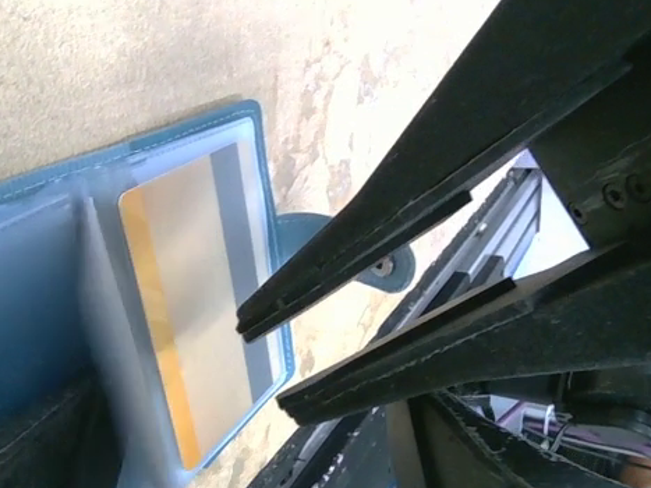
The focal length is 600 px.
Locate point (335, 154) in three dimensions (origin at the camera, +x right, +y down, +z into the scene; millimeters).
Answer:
(3, -37, 254)

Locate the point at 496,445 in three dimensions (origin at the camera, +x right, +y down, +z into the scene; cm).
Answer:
(2.6, 3.1, 9.3)

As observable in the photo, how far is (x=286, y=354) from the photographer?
22.1cm

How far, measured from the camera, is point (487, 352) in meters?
0.099

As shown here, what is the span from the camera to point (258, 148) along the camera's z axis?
0.196 meters

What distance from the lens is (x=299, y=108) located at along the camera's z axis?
224 millimetres

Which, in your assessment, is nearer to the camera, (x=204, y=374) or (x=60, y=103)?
(x=60, y=103)

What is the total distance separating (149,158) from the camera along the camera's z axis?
0.147 meters

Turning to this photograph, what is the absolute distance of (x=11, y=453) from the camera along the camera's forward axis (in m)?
0.083

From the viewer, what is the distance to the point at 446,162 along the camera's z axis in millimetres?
94

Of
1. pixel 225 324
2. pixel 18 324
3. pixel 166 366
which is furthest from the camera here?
pixel 225 324

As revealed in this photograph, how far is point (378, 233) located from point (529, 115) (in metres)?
0.030

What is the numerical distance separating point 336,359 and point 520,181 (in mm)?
415

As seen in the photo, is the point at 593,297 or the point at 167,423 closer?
the point at 593,297

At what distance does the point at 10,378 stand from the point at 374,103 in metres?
0.210

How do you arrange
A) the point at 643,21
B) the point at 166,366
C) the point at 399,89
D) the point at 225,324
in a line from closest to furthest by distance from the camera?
the point at 643,21, the point at 166,366, the point at 225,324, the point at 399,89

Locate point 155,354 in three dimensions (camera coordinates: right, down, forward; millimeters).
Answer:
(-46, 30, 157)

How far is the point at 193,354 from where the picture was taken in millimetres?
172

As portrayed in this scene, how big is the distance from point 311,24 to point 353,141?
2.24 inches

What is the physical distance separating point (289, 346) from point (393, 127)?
0.446 ft

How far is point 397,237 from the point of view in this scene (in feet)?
0.373

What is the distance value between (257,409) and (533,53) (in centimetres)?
15.9
